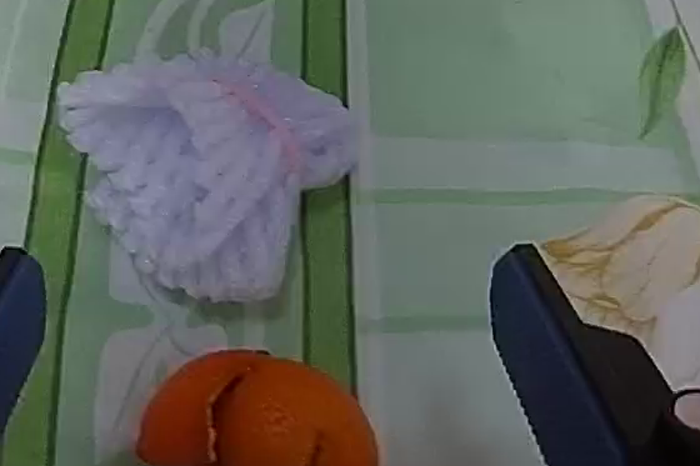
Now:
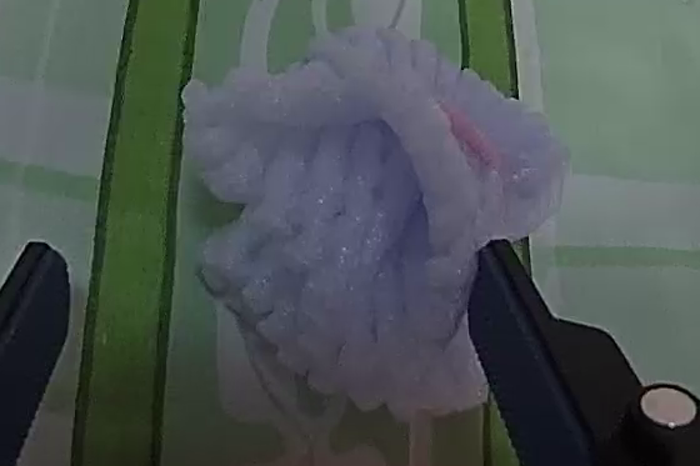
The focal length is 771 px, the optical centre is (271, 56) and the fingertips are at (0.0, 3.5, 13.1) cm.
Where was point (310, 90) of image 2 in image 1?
[131, 86]
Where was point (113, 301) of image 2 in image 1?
[42, 227]
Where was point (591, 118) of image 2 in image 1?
[412, 96]
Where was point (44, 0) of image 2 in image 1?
[4, 45]
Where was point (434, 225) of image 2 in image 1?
[239, 177]
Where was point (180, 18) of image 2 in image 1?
[93, 49]
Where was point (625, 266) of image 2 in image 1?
[437, 204]
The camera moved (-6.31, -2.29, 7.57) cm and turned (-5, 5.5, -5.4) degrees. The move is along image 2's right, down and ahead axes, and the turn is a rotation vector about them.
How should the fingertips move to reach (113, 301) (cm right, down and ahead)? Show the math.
In image 1: (42, 227)
Lens distortion: large, but it mostly cancels out here
Without the rotation = (42, 227) rotated by (5, -5.5, 5.4) degrees = (-50, 136)
Disparity in y = 136 - 301 = -165 px
Pixels from centre = 136 - 56 = 80 px
Depth = (focal length * move down - pixels from centre * move ahead) / disparity = (771 * (-2.29) - 80 * 7.57) / (-165) = (-1765.59 - 605.6) / (-165) = -2371.19 / (-165) = 14.4 cm
Right of the camera ≈ -3.1 cm
Down from the camera ≈ 4.8 cm
From the fingertips = (right, down, depth) - fingertips = (-3.1, 4.8, 14.4) - (0.0, 3.5, 13.1) = (-3.1, 1.3, 1.3) cm
Would closing now pinch that exact spot? maybe
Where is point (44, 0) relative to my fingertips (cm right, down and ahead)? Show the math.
In image 1: (4, 45)
Lens distortion: too large to triangulate
Depth by eye ≈ 16.8 cm
Right of the camera ≈ -5.1 cm
Down from the camera ≈ -1.3 cm
From the fingertips = (right, down, depth) - fingertips = (-5.1, -1.3, 16.8) - (0.0, 3.5, 13.1) = (-5.1, -4.8, 3.7) cm
Would closing now pinch that exact spot? no
